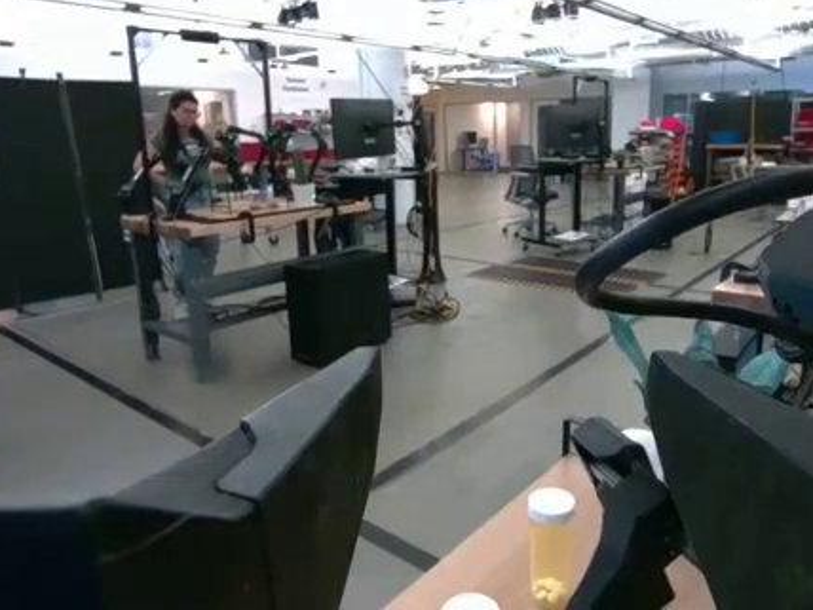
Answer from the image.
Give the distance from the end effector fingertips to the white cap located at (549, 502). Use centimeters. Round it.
about 26 cm
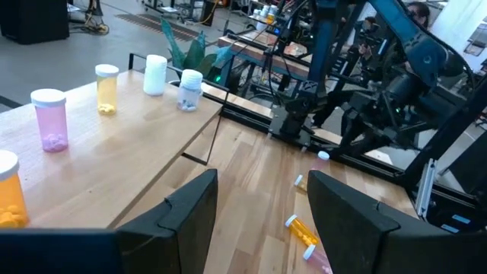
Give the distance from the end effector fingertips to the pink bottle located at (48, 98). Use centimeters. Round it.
about 24 cm
